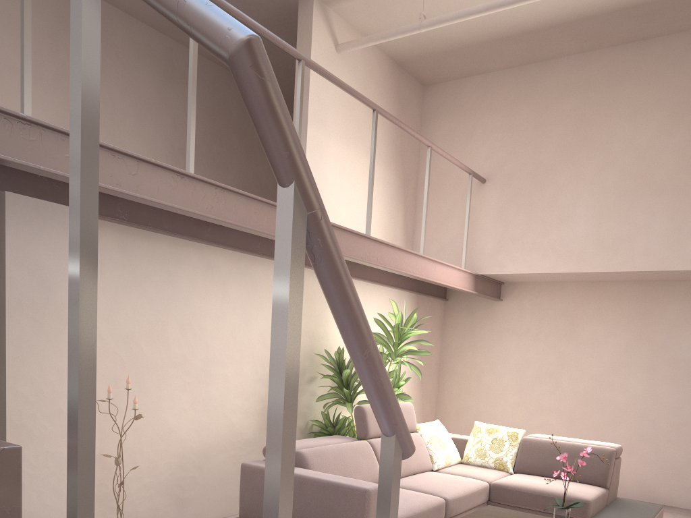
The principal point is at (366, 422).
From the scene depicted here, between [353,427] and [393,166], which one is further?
[393,166]

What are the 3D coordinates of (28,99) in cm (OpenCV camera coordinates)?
(-142, -136, 257)

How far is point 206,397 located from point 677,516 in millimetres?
4391

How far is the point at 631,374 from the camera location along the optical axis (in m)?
6.30

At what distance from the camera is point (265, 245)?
15.7 ft

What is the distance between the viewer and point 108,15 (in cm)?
541

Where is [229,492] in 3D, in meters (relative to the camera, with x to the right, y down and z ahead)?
(-1.07, 0.55, 4.79)

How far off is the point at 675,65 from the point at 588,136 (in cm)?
85

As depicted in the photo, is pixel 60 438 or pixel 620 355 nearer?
pixel 60 438

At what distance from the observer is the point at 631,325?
20.6 feet

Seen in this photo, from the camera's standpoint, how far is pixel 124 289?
151 inches

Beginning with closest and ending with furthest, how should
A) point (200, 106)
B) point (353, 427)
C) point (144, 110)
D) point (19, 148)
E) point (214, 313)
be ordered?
point (19, 148) < point (214, 313) < point (353, 427) < point (144, 110) < point (200, 106)

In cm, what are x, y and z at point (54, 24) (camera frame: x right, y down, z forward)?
(-257, -328, 504)

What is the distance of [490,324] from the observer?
7.12 m

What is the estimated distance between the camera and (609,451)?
16.4ft

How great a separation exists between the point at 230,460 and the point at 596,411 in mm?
3944

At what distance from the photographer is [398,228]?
258 inches

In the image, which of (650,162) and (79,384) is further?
(650,162)

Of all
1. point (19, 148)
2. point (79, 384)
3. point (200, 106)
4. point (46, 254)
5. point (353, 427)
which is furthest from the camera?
point (200, 106)

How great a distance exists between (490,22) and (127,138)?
3427 millimetres

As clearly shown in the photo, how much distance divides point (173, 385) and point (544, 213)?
400 cm

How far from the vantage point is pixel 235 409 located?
473cm

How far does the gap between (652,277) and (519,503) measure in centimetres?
281
